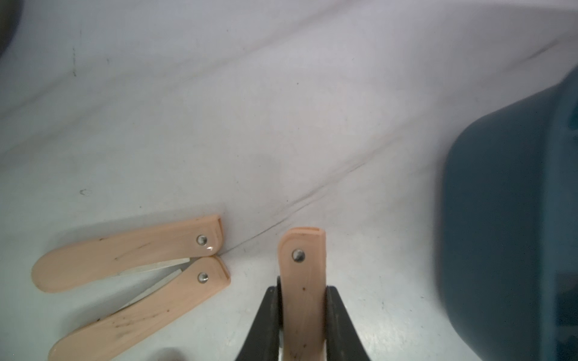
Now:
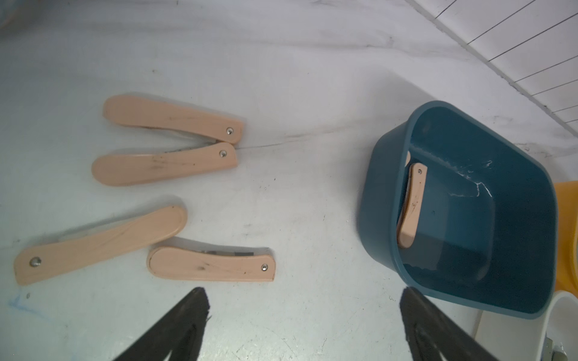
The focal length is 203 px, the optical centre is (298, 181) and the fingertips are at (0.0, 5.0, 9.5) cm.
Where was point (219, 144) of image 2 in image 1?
[195, 264]
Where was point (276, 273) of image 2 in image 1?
out of view
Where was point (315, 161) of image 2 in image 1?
[347, 223]
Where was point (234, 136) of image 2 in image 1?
[210, 243]
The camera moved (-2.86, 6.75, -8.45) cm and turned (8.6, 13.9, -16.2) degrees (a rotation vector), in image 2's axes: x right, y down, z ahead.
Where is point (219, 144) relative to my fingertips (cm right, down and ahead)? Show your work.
Match in image 1: (195, 264)
Lens distortion: small
Corrected for the turn = (195, 264) rotated by (-8.6, -13.9, 16.2) degrees = (80, 273)
Disparity in x = 80 - 219 = -139 px
Pixels from centre = 80 - 298 = -218 px
Depth = (focal length * move right - pixels from centre * move ahead) / disparity = (203 * (-2.86) - (-218) * (-8.45)) / (-139) = (-580.58 - 1842.1) / (-139) = -2422.68 / (-139) = 17.4 cm
Right of the camera: about -6.8 cm
Down from the camera: about -3.0 cm
From the fingertips = (right, down, depth) - fingertips = (-6.8, -3.0, 17.4) - (0.0, 5.0, 9.5) = (-6.8, -8.0, 7.9) cm
Would closing now pinch that exact spot? no
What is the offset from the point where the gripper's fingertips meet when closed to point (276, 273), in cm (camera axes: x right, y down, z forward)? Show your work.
Match in image 1: out of view, so can't triangulate
Depth: about 19.0 cm
Right of the camera: about -2.1 cm
Down from the camera: about 8.1 cm
From the fingertips = (right, down, depth) - fingertips = (-2.1, 8.1, 19.0) - (0.0, 5.0, 9.5) = (-2.1, 3.1, 9.5) cm
Would closing now pinch that exact spot? no
